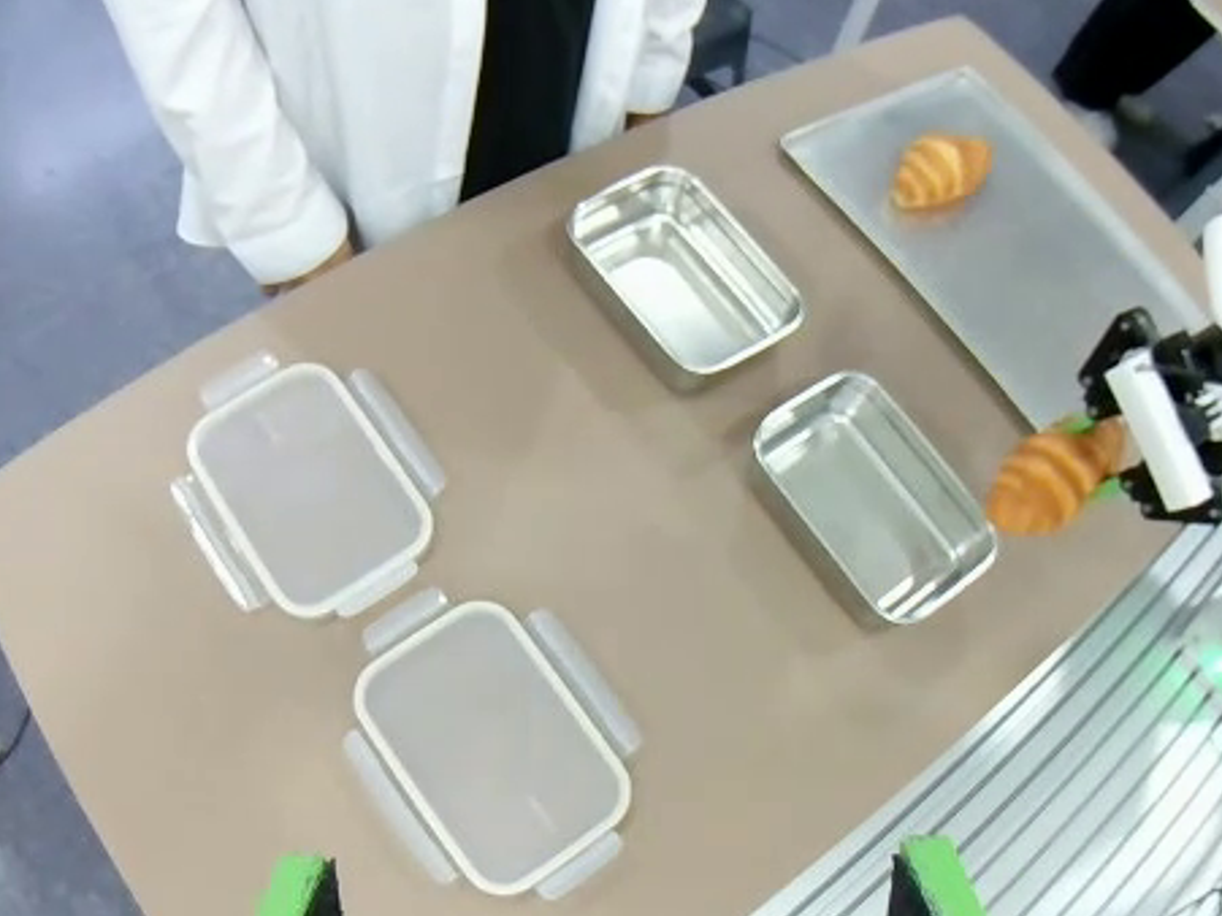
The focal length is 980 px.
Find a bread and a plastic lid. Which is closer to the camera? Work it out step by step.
Bread: at (946, 166), depth: about 83.9 cm
Plastic lid: at (307, 489), depth: about 69.6 cm
Depths: 69.6 < 83.9
Answer: plastic lid
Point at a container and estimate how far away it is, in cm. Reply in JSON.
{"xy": [676, 266], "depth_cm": 80.5}
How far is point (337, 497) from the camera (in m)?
0.697
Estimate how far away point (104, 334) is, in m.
1.610
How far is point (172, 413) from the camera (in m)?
0.700
